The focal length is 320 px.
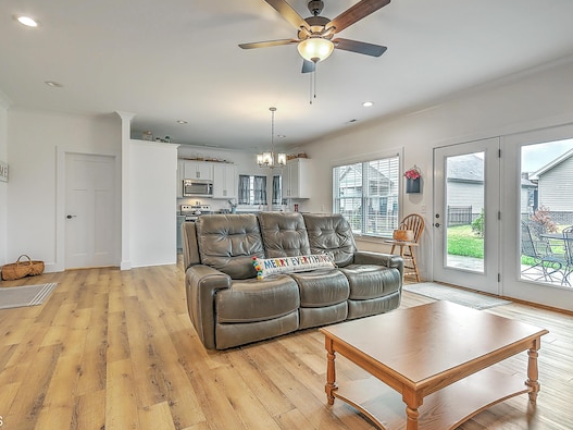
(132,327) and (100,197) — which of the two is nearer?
(132,327)

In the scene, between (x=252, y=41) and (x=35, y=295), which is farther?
(x=35, y=295)

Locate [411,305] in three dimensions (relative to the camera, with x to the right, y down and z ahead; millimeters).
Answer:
(1426, 1025, 3601)

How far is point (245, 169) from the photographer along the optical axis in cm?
864

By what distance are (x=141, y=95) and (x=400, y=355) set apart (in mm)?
4475

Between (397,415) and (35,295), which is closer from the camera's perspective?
(397,415)

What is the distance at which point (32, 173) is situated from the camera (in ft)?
17.3

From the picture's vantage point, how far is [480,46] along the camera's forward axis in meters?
2.94

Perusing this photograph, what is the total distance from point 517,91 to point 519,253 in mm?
1890

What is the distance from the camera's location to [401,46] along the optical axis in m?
2.97

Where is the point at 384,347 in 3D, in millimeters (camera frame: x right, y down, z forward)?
(498, 672, 1611)

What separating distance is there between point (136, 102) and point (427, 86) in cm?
407

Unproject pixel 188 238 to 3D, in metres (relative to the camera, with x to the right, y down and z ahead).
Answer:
(-0.92, 0.22, 3.04)

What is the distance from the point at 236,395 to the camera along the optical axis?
1.91 meters

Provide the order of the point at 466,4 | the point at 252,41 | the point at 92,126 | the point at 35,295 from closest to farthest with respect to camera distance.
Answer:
the point at 466,4
the point at 252,41
the point at 35,295
the point at 92,126

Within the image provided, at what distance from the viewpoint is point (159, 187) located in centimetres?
589

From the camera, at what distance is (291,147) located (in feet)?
27.1

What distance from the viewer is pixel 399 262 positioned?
133 inches

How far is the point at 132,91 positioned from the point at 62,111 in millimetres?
1862

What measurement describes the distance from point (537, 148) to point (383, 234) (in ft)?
8.71

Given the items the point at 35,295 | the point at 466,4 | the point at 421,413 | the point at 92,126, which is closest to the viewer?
the point at 421,413

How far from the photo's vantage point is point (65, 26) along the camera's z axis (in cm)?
274

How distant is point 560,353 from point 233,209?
698cm
